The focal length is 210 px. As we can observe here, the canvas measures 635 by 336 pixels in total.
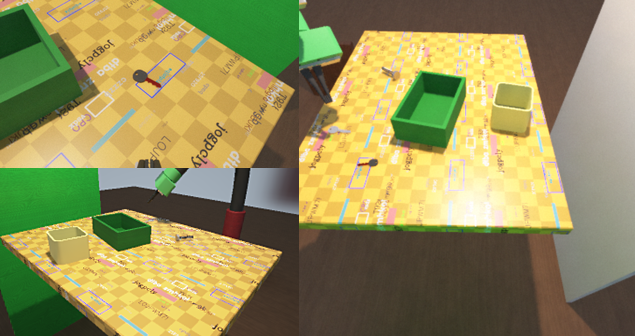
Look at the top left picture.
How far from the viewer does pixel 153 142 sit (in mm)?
238

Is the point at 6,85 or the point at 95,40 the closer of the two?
the point at 6,85

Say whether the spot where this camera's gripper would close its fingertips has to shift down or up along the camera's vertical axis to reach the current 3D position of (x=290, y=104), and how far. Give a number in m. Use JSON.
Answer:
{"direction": "down", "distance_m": 0.055}

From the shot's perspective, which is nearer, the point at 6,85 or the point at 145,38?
the point at 6,85

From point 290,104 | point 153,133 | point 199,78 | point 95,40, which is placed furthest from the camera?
point 290,104

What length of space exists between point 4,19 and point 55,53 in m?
0.089

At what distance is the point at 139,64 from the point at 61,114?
0.393ft

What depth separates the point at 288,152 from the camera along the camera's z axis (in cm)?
99.0

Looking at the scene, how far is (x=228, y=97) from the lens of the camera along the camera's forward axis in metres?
0.276

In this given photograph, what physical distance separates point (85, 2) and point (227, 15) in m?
0.374

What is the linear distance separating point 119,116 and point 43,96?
0.086 m

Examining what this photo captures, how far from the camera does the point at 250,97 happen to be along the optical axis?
0.278 metres

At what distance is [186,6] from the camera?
2.033 feet

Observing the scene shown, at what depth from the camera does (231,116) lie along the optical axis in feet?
0.858

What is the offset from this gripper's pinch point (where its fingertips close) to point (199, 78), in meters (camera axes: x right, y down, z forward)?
(0.070, -0.065, 0.138)

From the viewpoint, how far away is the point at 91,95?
263 mm

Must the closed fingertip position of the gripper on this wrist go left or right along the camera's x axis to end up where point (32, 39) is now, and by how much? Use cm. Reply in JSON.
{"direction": "left", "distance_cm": 16.2}

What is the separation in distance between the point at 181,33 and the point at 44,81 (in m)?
0.213

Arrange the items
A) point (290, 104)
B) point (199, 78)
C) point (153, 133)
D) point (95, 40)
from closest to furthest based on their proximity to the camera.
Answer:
1. point (153, 133)
2. point (199, 78)
3. point (95, 40)
4. point (290, 104)

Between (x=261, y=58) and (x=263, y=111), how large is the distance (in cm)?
34.9

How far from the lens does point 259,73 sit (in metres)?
0.299

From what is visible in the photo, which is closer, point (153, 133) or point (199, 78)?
point (153, 133)

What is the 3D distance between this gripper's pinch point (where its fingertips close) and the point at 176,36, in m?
0.223

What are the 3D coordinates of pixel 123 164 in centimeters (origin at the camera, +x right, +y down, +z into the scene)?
(-2.8, 8.7, 22.4)

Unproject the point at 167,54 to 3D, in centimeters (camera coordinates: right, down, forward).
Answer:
(2.6, -4.4, 30.5)

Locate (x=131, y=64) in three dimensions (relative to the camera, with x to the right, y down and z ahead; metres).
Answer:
(-0.025, -0.027, 0.292)

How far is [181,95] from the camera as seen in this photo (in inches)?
10.69
